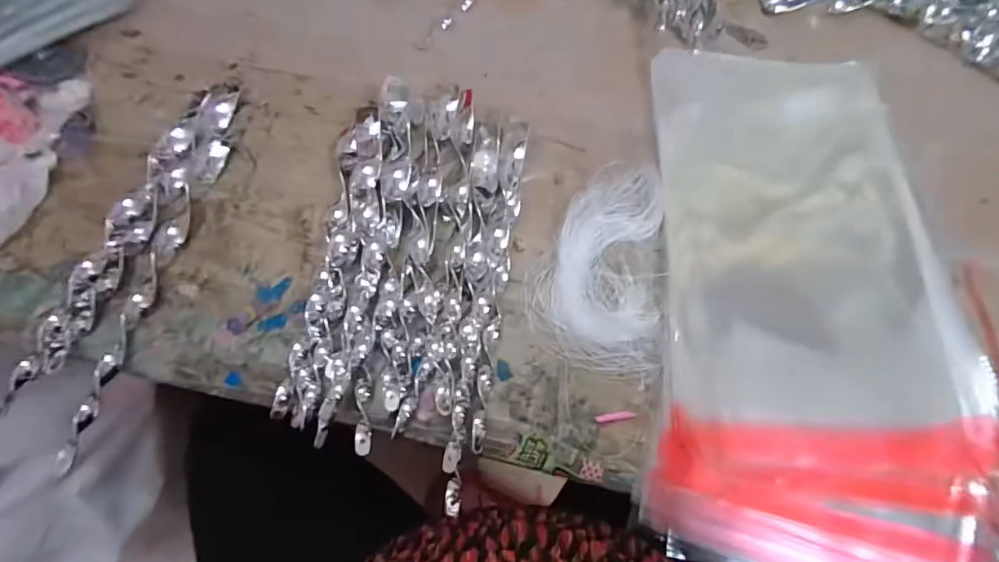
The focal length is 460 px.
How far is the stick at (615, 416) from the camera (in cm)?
35.4
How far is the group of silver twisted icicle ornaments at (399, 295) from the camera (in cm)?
38.0
